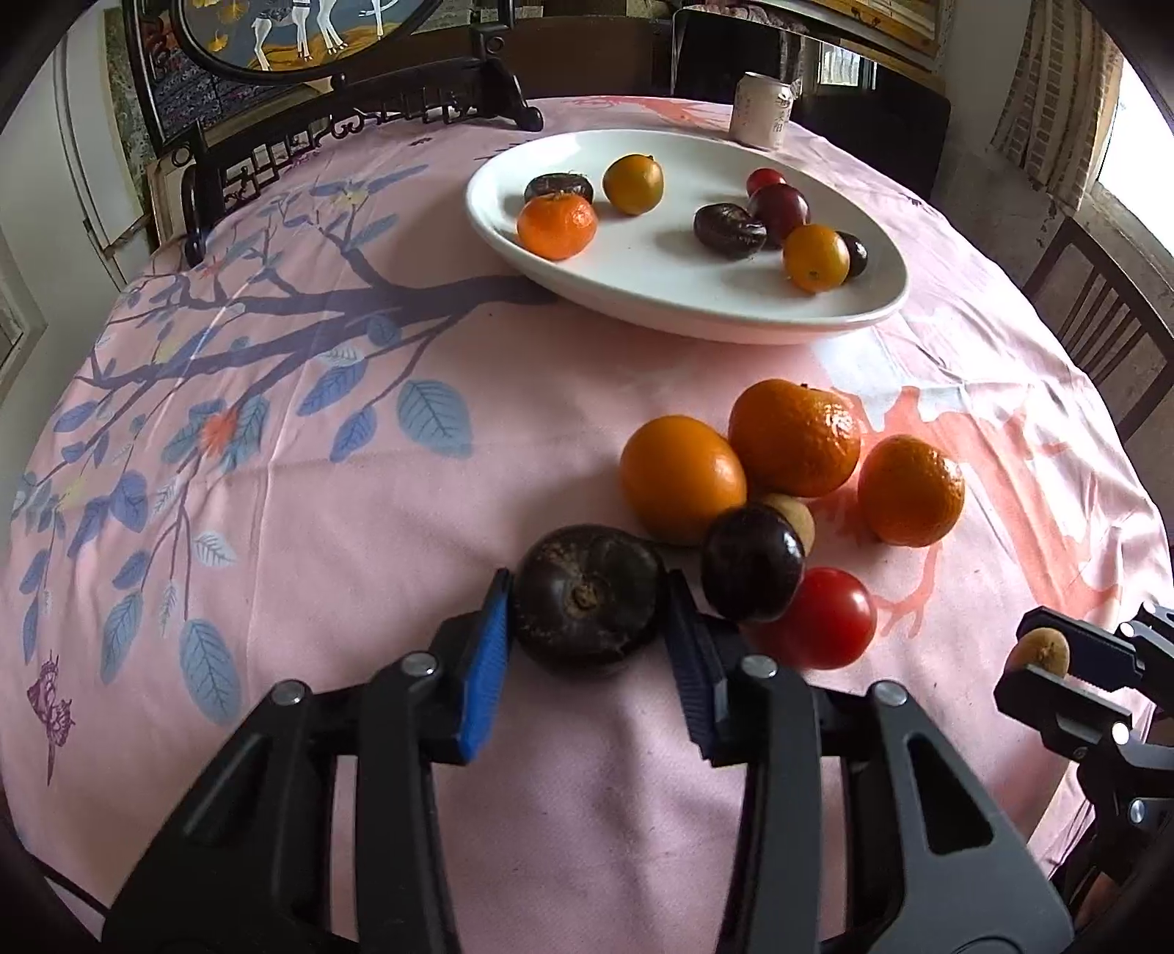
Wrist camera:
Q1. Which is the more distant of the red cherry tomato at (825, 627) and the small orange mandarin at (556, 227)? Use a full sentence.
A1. Of the red cherry tomato at (825, 627) and the small orange mandarin at (556, 227), the more distant from the viewpoint is the small orange mandarin.

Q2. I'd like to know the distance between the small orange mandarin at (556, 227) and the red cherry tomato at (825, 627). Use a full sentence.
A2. The estimated distance from the red cherry tomato at (825, 627) to the small orange mandarin at (556, 227) is 19.3 cm.

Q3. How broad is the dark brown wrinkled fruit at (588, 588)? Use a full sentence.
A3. The dark brown wrinkled fruit at (588, 588) has a width of 3.7 cm.

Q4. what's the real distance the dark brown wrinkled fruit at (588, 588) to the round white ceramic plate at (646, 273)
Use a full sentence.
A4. Taking depth into account, the dark brown wrinkled fruit at (588, 588) and the round white ceramic plate at (646, 273) are 16.1 cm apart.

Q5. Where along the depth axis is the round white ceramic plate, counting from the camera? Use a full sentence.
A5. The estimated depth of the round white ceramic plate from the camera is 20.7 cm.

